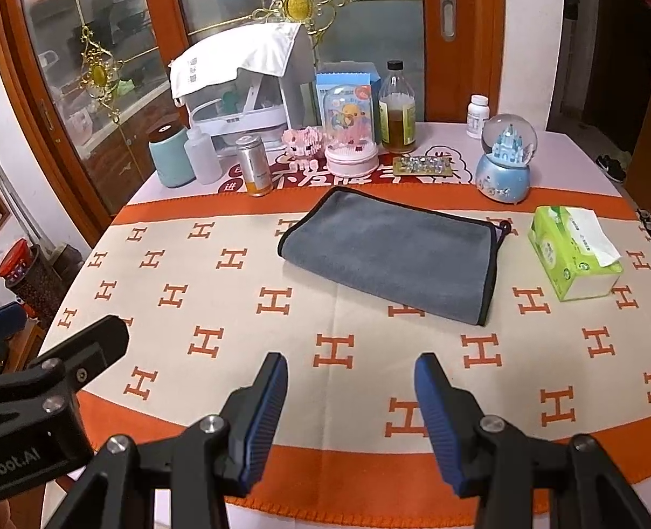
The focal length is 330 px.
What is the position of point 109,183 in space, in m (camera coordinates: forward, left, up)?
(1.163, 0.929, 0.348)

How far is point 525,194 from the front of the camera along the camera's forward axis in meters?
0.496

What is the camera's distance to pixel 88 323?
470mm

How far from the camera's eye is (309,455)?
0.986 feet

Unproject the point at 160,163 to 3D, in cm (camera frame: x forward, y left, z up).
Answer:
(67.0, 38.3, 23.3)

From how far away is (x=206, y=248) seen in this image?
0.545 m

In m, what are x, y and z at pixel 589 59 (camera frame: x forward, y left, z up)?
(1.940, -2.492, 2.043)

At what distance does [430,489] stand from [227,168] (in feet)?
2.419

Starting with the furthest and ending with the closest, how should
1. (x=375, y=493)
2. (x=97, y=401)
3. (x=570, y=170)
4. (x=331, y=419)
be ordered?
(x=570, y=170), (x=97, y=401), (x=331, y=419), (x=375, y=493)

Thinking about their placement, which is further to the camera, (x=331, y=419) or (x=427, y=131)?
(x=427, y=131)

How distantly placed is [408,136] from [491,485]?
67.3 cm

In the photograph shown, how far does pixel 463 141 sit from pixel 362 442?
26.44 inches

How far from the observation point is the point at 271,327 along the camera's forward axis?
417 millimetres

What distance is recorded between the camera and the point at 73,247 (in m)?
1.357

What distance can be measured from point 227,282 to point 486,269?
372 mm

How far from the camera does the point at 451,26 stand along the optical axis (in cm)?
59.6

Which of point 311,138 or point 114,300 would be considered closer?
point 114,300

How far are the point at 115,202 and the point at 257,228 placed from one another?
1087mm

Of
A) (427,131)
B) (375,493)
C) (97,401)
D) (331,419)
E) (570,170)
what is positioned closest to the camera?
(375,493)

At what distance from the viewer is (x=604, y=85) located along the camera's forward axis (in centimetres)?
191.6

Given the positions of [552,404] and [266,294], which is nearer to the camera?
[552,404]

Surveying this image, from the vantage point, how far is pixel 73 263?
1.387m

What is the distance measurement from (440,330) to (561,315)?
17.6 cm
